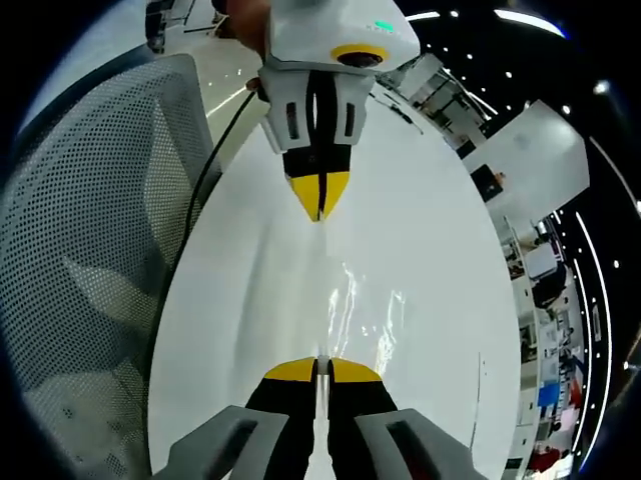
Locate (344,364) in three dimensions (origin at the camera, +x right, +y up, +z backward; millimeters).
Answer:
(12, -58, -100)

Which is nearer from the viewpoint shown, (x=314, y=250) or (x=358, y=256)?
(x=314, y=250)

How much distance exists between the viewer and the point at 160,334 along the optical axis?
0.442 ft

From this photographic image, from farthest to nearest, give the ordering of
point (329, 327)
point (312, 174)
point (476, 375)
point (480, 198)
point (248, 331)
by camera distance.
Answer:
1. point (480, 198)
2. point (476, 375)
3. point (329, 327)
4. point (248, 331)
5. point (312, 174)

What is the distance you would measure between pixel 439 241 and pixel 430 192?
17.7 cm

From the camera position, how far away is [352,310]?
241 mm

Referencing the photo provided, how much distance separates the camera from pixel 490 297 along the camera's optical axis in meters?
0.50

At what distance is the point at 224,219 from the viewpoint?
21.0 centimetres

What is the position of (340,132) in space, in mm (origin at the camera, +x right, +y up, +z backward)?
(14, 92, -139)

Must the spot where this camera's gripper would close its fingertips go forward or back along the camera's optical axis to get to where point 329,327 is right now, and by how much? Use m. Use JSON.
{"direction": "forward", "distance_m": 0.090}

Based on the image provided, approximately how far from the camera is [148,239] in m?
0.16

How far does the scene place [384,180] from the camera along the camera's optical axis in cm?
40.3

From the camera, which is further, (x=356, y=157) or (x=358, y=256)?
(x=356, y=157)

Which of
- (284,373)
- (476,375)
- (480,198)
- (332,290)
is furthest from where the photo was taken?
(480,198)

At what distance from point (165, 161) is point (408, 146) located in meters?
0.70

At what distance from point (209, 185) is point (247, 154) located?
7.5cm

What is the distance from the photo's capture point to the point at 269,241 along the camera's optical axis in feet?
0.74

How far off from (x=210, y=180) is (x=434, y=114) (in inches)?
218.89

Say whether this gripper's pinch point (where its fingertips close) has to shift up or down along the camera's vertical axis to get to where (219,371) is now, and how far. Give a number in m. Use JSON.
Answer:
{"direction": "down", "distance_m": 0.047}

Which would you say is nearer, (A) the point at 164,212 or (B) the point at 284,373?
(B) the point at 284,373

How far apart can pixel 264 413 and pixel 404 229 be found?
1.203ft

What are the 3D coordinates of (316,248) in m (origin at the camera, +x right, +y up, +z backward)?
(-0.006, 0.008, -0.253)

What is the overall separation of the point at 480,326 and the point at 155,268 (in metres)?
0.64

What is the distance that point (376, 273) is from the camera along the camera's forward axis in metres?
0.28

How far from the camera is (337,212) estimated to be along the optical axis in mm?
294

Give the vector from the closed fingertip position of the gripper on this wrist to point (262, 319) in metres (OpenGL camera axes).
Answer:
(-0.068, -0.006, -0.061)

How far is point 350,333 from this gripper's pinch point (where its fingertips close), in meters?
0.11
